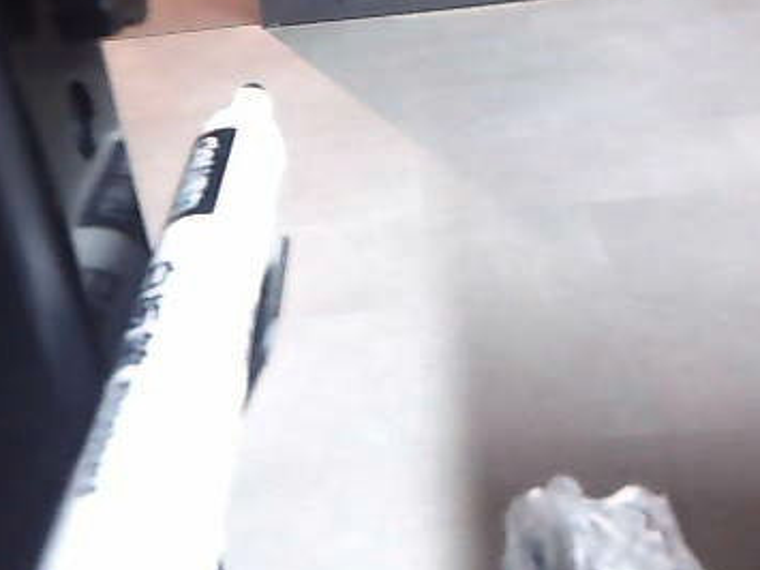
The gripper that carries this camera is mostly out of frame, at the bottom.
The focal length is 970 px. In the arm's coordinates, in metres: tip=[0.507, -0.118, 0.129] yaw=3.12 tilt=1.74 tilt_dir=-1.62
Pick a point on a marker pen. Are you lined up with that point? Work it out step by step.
Marker pen: at (183, 324)
Going straight down, the gripper lands at: (221, 547)
Error right in the image ≈ -0.004 m
Error up in the image ≈ 0.018 m
Image right, in the arm's axes = (cos(yaw), sin(yaw)) = (cos(3.12), sin(3.12)) = (-1.000, 0.022)
Image up, in the arm's axes = (-sin(yaw), cos(yaw)) = (-0.022, -1.000)
Move = error right · image right + error up · image up = -0.004 · (-1.000, 0.022) + 0.018 · (-0.022, -1.000) = (0.004, -0.018) m
New position = tip + move = (0.507, -0.118) + (0.004, -0.018) = (0.511, -0.136) m
Length of the move = √(0.004² + (-0.018)²) = 0.018 m
Lined up (within 0.02 m)? 0.018 < 0.02, so yes
